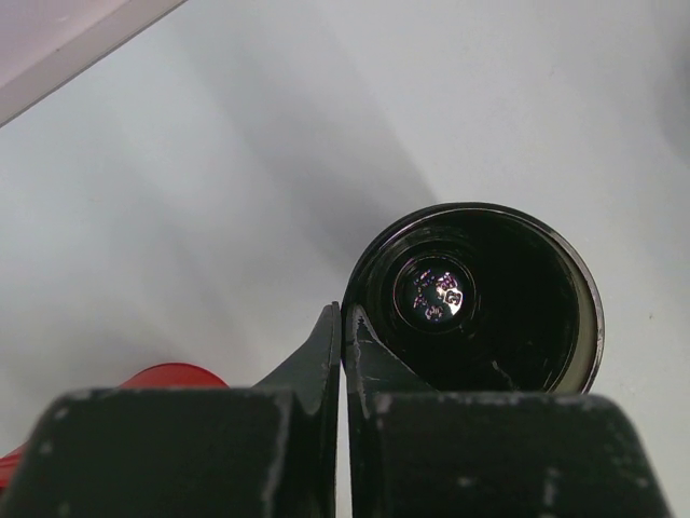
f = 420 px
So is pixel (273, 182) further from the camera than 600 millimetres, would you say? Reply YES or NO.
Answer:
NO
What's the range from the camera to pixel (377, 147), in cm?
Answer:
29.5 centimetres
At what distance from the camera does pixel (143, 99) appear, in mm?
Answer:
296 millimetres
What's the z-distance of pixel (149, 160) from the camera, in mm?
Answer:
299 millimetres
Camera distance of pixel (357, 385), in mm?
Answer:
78 millimetres
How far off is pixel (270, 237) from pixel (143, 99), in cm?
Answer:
13.2 centimetres
